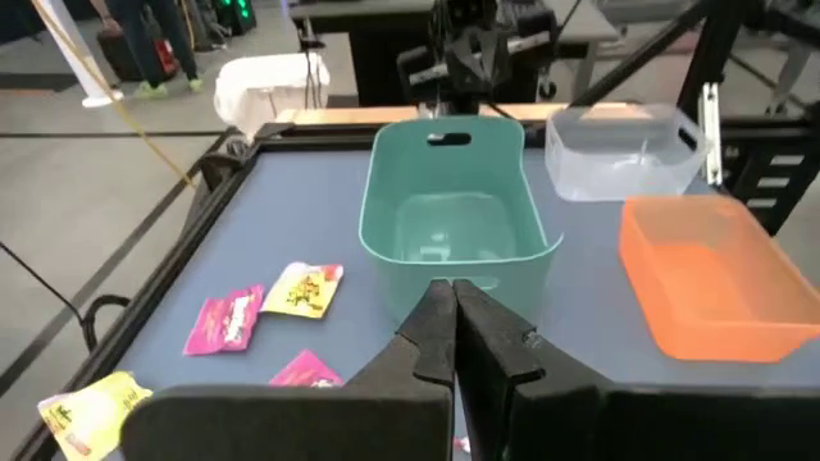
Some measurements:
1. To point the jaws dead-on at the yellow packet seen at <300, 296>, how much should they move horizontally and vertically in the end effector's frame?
14.1 centimeters to the left, then 17.4 centimeters down
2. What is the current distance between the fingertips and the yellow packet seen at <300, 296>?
about 39.8 centimeters
